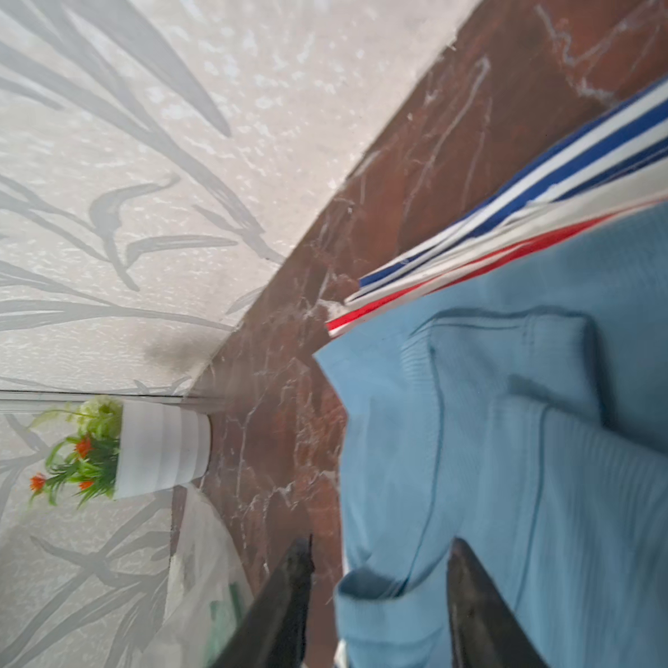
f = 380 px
Left or right: where is the blue garment seen at column 645, row 409 relative to the jaws?

right

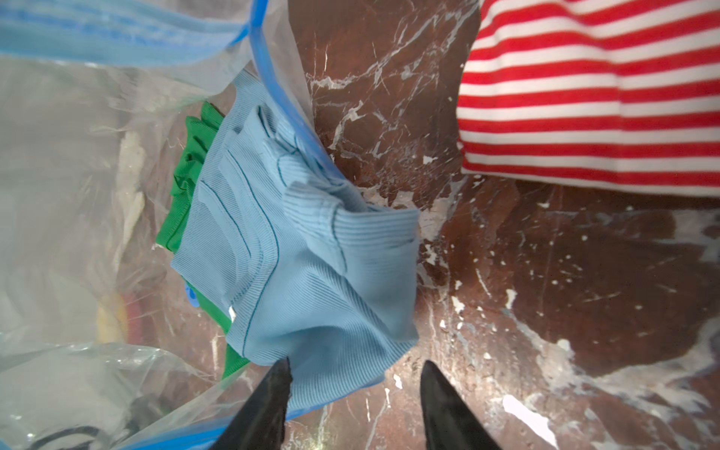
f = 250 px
Left or right: where is the green garment seen at column 203, row 127 relative to the jaws?

left

